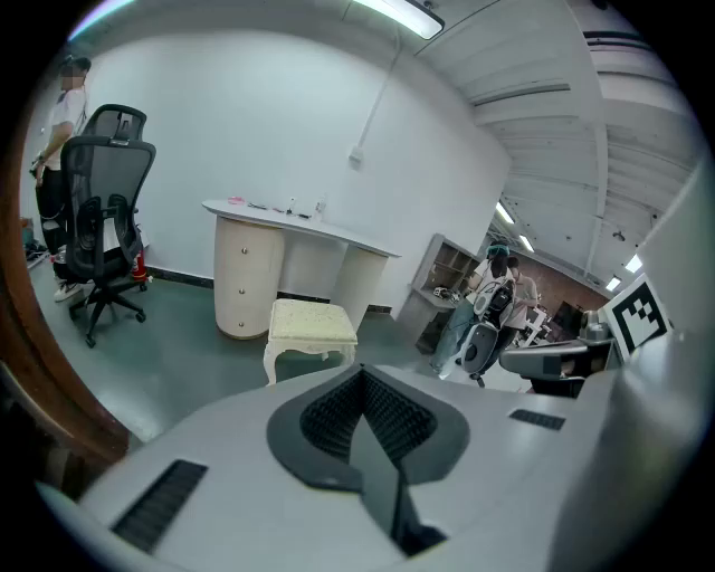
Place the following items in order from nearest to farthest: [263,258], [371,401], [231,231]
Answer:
[371,401]
[231,231]
[263,258]

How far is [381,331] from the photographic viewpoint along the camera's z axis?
5.067 feet

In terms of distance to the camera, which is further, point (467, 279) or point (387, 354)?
point (467, 279)

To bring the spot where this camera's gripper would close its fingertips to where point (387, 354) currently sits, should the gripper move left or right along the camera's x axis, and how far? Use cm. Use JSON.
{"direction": "right", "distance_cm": 22.0}

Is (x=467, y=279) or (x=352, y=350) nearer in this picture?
(x=352, y=350)

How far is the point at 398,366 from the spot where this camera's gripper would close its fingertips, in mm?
1248

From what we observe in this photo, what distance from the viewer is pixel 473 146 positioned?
50.63 inches

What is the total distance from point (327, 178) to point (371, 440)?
1.573 meters

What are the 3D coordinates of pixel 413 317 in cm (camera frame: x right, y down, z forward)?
(58.0, 35.5, 169.1)

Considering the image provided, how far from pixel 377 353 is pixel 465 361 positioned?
84.6cm

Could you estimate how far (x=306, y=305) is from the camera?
73.7cm

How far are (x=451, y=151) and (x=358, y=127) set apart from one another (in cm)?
95.8

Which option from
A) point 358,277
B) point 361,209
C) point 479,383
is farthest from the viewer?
point 479,383

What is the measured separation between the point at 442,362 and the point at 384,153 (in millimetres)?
2017

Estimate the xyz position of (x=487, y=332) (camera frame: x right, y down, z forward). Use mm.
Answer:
(1132, 425, 1236)

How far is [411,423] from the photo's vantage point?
0.065 m

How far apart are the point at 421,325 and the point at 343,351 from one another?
1.132 m

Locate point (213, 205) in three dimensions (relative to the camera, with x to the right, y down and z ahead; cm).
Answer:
(-65.4, -35.9, 58.4)

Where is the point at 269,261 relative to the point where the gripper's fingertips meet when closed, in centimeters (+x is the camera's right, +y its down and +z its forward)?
(-44.9, -16.3, 67.0)

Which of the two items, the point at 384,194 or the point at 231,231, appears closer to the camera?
the point at 231,231

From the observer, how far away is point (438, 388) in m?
0.074

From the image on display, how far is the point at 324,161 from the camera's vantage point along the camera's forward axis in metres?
1.008

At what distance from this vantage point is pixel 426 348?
1.902 metres

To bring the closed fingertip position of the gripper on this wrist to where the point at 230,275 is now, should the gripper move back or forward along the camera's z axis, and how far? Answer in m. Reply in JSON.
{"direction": "forward", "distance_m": 0.582}

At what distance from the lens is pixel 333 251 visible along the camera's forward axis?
52.75 inches

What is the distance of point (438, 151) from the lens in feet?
3.991

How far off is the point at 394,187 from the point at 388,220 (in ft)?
0.932
